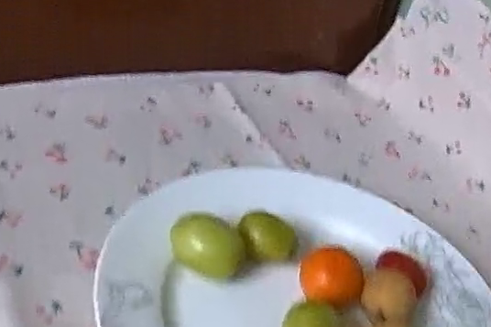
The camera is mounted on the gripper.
Suppose a camera move to centre the white plate at (149, 301) is too large. Which side of centre will the white plate at (149, 301) end up on, right or left?
right
To set a cup down right next to the white plate at (149, 301), which side of the image should it go on, right or left?
left
